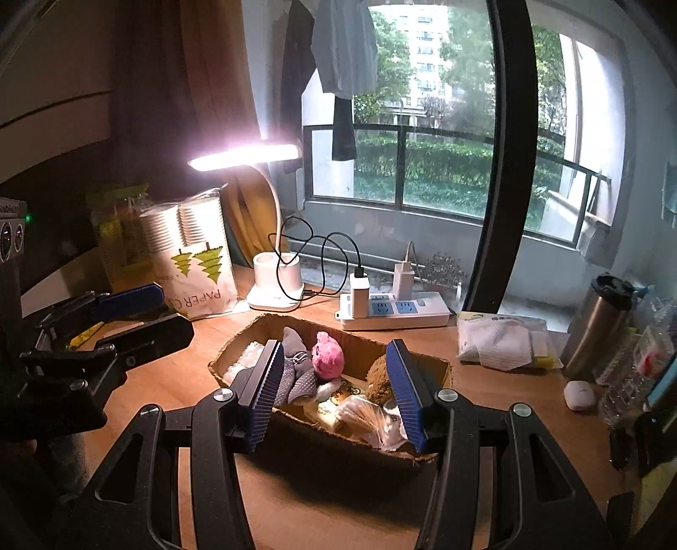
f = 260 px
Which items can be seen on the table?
The table holds a cardboard box of assorted items, a lamp, a power strip, a package of paper cups, a tissue pack, a metallic tumbler and a plastic bottle, among other things.
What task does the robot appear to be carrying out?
The robot appears to be reaching towards an open container of assorted items, possibly to pick something up or put something in.
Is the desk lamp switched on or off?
The desk lamp is switched on.
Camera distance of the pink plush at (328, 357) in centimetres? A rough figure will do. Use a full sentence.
The pink plush at (328, 357) has a depth from the camera of 28 centimeters.
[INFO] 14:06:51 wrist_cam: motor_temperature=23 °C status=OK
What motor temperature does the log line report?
23 °C
